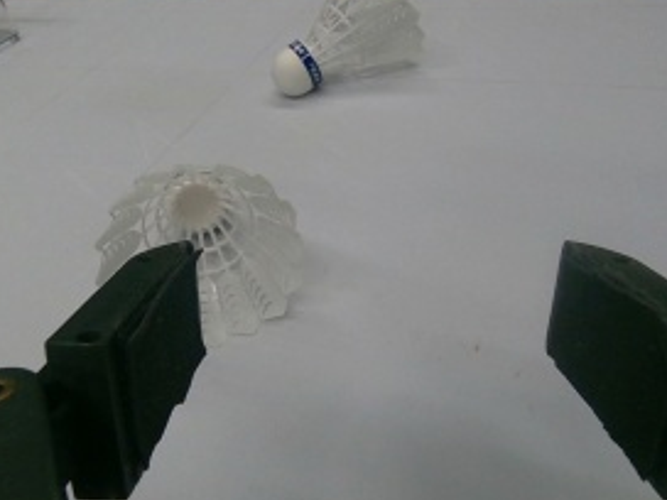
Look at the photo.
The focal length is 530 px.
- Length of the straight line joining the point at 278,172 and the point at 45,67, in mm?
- about 254 mm
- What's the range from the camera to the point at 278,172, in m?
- about 0.248 m
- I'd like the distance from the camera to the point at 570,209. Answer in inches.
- about 8.0 in
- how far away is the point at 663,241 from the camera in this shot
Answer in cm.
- about 18.5 cm
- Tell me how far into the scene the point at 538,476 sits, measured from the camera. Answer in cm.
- about 13.2 cm
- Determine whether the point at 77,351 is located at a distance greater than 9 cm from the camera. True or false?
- false
